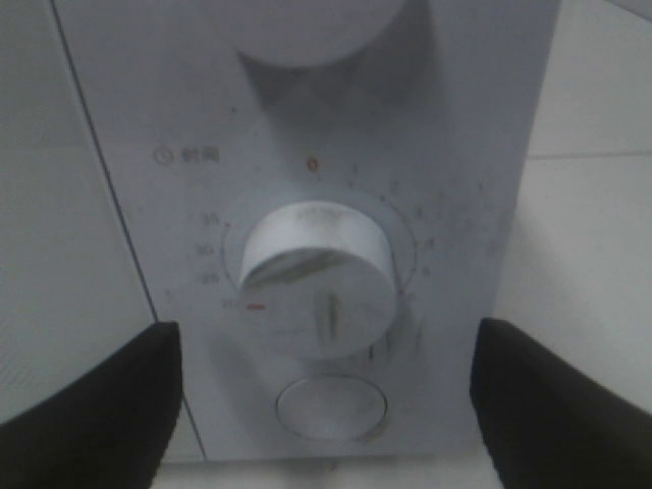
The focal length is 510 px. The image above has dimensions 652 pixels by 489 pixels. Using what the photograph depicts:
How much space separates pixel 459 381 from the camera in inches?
6.23

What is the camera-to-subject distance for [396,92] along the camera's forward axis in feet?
0.337

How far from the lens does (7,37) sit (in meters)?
0.098

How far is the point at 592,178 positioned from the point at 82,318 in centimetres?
35.2

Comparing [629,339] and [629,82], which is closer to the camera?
[629,339]

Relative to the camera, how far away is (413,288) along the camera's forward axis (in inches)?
5.28

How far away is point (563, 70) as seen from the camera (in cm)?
55.2

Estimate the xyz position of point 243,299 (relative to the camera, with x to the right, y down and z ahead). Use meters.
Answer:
(-0.018, 0.017, 0.114)

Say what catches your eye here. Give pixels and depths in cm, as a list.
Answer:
- timer knob [315, 280]: 11.1 cm
- round button [332, 406]: 16.4 cm

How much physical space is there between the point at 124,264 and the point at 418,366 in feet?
0.289

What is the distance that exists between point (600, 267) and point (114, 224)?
264mm

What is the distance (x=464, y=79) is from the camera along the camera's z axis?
0.102 m

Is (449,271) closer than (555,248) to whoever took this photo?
Yes

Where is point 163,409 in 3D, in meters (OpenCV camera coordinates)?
(-0.034, 0.038, 0.107)

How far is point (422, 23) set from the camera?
9.5 cm

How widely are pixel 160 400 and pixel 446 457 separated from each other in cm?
13.4

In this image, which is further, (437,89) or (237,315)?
(237,315)

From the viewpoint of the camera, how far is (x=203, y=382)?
158 millimetres
